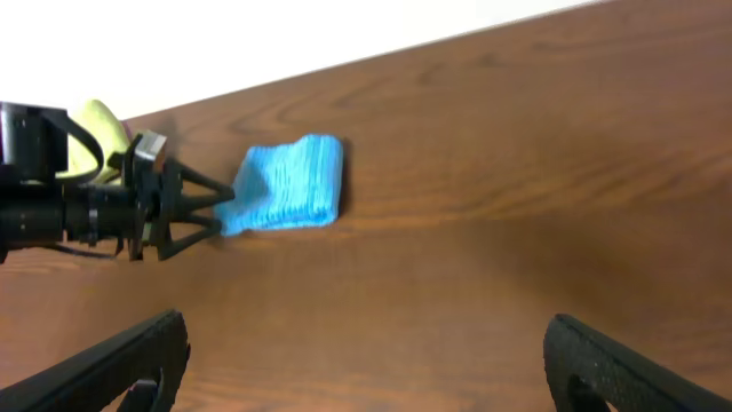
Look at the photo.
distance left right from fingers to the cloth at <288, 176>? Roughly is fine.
Left: 10 centimeters.
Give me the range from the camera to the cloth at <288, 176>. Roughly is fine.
Roughly 48 centimeters.
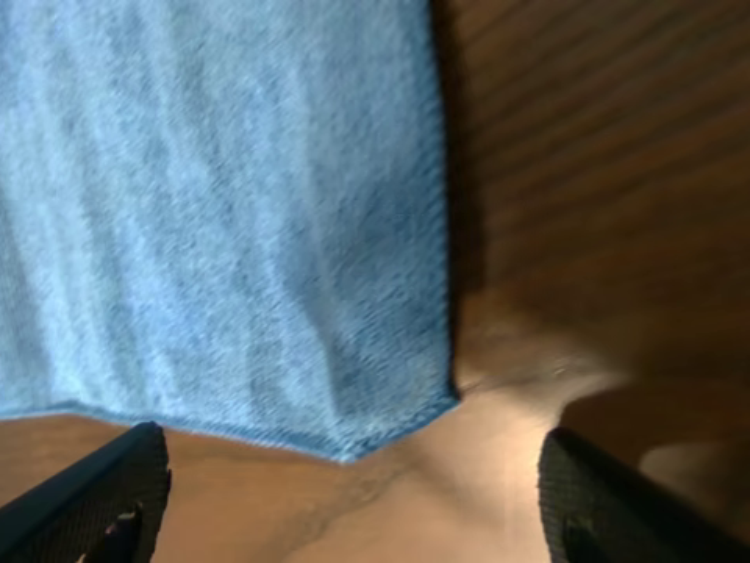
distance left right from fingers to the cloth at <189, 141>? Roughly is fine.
Left: 4 centimeters.
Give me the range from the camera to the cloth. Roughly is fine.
Roughly 14 centimeters.
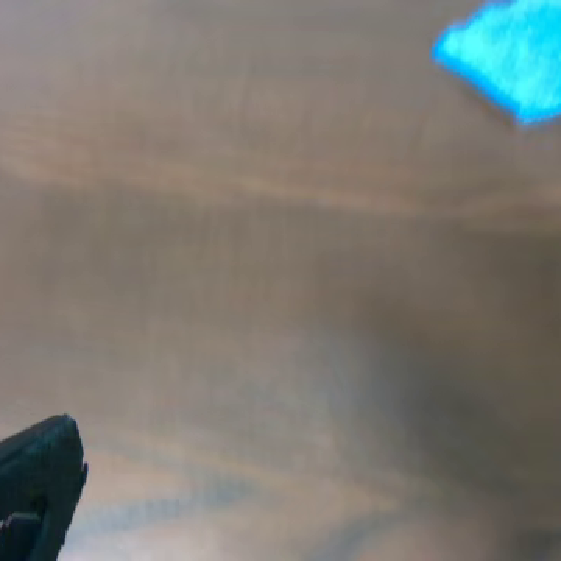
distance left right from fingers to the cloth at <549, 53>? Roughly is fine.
Right: 17 centimeters.
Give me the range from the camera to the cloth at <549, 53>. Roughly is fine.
Roughly 39 centimeters.
